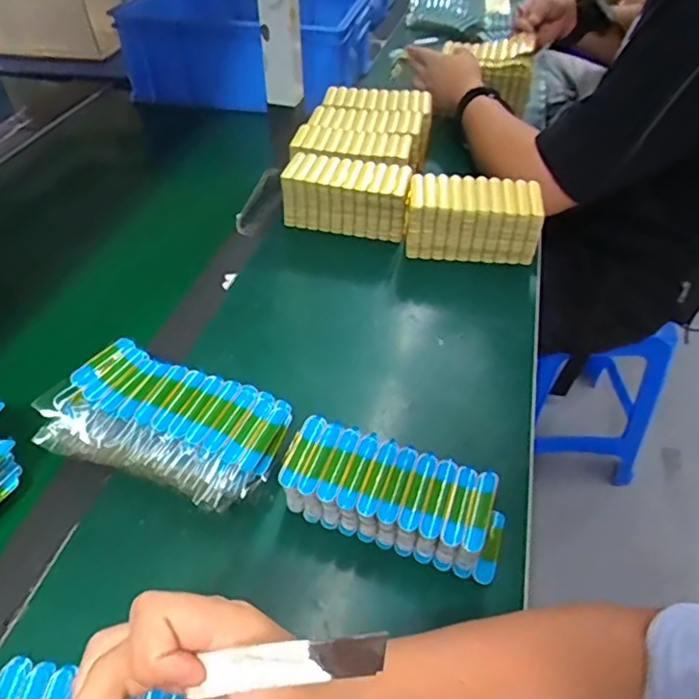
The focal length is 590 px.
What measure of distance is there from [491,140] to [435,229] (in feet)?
0.757

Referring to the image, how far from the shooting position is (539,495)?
4.623 feet

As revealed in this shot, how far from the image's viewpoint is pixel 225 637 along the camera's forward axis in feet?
0.785

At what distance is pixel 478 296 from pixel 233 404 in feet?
1.203

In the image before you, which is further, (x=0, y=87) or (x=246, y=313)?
(x=0, y=87)

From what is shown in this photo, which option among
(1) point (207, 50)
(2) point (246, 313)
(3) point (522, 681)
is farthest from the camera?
(1) point (207, 50)

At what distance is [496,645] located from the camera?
34.1 cm

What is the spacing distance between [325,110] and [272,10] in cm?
15.4

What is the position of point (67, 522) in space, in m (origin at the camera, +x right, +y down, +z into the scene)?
(-0.227, 0.139, 0.473)

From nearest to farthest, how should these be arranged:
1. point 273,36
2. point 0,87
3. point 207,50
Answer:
point 273,36 → point 207,50 → point 0,87

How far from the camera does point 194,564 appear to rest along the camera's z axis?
1.483ft

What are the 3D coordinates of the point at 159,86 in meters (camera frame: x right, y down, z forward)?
(-0.339, -0.470, 1.047)

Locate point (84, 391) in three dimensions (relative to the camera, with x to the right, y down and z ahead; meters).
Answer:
(-0.209, 0.033, 0.462)

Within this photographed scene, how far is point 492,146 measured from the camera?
85.1cm

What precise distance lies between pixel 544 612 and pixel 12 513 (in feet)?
1.359

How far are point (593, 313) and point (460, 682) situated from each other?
879mm

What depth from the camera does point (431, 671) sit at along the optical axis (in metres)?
0.304

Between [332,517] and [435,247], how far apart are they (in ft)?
1.265

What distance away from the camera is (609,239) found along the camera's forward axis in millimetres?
934

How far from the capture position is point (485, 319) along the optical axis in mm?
687

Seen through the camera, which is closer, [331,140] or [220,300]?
[220,300]

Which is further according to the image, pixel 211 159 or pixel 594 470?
pixel 594 470

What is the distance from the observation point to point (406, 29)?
1488 mm
